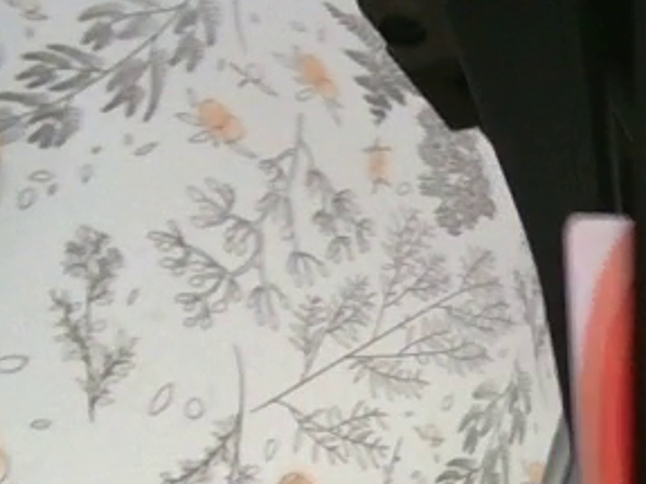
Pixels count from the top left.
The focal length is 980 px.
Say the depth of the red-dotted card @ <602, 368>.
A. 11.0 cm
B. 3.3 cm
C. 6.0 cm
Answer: A
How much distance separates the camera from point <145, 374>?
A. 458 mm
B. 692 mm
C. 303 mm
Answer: C
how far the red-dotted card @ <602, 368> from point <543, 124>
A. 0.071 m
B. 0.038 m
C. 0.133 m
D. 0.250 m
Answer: B
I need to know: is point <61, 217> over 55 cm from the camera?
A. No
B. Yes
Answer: A
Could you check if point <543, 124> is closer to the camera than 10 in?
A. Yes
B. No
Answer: A
